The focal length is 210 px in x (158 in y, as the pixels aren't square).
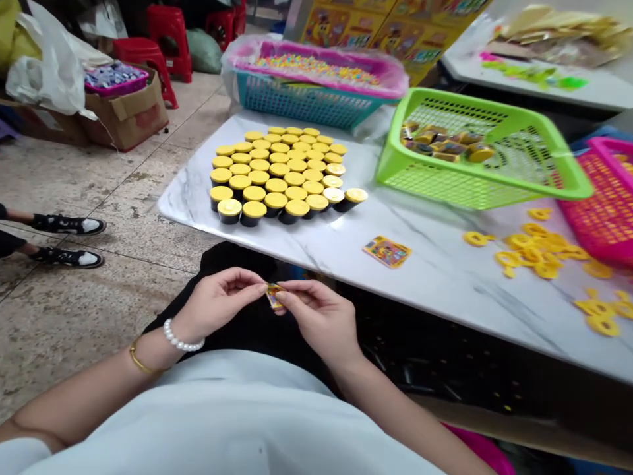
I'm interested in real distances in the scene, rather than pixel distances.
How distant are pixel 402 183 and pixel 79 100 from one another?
1.316 m

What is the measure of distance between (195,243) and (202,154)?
0.736 m

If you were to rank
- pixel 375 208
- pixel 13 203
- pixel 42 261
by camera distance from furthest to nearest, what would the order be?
pixel 13 203
pixel 42 261
pixel 375 208

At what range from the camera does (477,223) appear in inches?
19.66

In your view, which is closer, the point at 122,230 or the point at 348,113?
the point at 348,113

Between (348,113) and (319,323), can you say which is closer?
(319,323)

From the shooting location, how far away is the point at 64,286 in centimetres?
55.6

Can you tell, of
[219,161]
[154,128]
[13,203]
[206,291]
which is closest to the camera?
[206,291]

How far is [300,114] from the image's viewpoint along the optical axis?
48.4 centimetres

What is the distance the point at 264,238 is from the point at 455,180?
31.2cm

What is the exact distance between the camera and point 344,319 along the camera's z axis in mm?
264

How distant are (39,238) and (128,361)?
3.841ft

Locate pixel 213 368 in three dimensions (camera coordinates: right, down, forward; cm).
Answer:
(-13.4, 23.8, 25.1)

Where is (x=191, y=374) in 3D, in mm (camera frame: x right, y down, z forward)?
(-151, 235, 225)

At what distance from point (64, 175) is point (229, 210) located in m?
1.472

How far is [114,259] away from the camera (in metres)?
0.696

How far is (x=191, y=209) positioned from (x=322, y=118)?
1.380ft

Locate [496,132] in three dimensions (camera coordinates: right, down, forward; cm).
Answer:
(34.6, -29.5, 62.4)

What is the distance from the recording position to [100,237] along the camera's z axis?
70.9 centimetres

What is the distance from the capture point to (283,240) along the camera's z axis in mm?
304

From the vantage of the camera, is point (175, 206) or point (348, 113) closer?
point (175, 206)

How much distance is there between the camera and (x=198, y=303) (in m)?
0.199

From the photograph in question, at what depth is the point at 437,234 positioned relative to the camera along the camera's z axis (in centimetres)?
43.5
